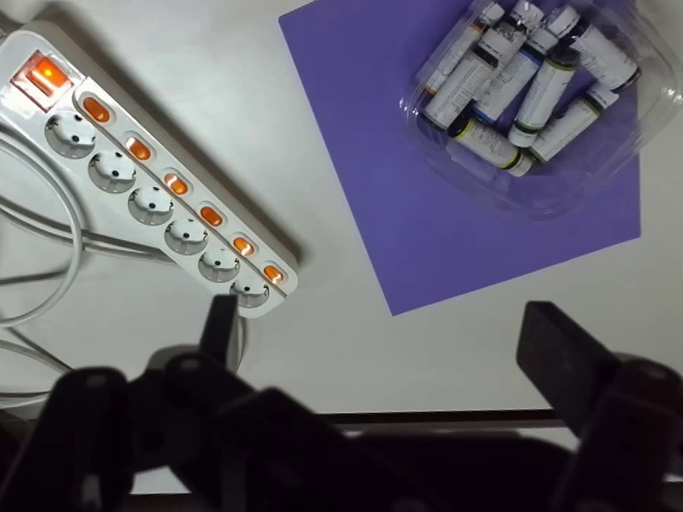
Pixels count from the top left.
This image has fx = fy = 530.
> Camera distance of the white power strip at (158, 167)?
From the lens, the white power strip at (158, 167) is about 43.9 centimetres away.
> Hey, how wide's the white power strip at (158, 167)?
To fit around the white power strip at (158, 167), the fingers should spread 8.2 centimetres.
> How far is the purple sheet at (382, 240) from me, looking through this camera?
The depth of the purple sheet at (382, 240) is 52.8 centimetres.
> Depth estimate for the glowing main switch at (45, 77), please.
From where the picture was taken, the glowing main switch at (45, 77) is about 39.5 centimetres away.
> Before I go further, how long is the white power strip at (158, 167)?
In real life, the white power strip at (158, 167) is about 31.7 centimetres long.
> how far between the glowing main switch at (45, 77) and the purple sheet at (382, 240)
The estimated distance from the purple sheet at (382, 240) to the glowing main switch at (45, 77) is 33.0 centimetres.
